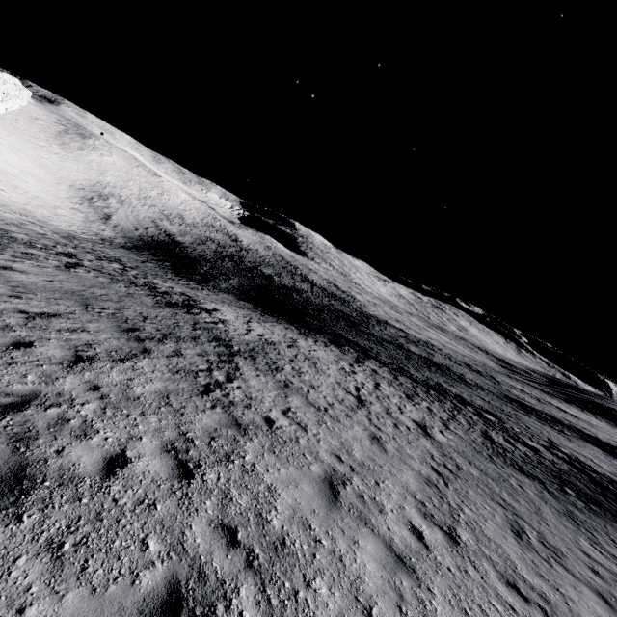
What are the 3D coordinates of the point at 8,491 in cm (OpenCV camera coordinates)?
(-347, 211, 356)

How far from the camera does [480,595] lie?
17.7 ft

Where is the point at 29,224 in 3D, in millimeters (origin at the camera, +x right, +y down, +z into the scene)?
(-31494, -9519, 34812)

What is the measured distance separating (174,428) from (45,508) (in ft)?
8.55

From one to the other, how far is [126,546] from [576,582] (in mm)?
9675

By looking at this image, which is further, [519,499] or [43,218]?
[43,218]

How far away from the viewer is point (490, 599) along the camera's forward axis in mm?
5395

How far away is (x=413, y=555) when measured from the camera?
18.3 ft

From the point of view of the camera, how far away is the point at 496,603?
534cm

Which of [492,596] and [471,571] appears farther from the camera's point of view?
[471,571]

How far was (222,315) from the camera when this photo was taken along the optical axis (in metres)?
22.6

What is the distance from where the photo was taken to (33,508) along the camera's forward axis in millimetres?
3500

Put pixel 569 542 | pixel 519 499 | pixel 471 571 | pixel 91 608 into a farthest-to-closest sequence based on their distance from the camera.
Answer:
pixel 519 499, pixel 569 542, pixel 471 571, pixel 91 608

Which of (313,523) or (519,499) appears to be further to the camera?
(519,499)

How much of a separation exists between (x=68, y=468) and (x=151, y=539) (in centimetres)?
157

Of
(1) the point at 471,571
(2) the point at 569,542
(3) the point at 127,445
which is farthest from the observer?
(2) the point at 569,542

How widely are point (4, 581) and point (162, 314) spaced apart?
1285cm

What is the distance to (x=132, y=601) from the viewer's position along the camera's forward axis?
3061mm

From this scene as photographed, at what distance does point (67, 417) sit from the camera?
16.8ft

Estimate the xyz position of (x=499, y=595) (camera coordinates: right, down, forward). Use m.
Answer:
(3.48, 5.21, 5.61)

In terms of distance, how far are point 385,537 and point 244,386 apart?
5752 mm

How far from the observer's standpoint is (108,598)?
9.84 ft

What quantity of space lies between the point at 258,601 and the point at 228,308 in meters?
27.3
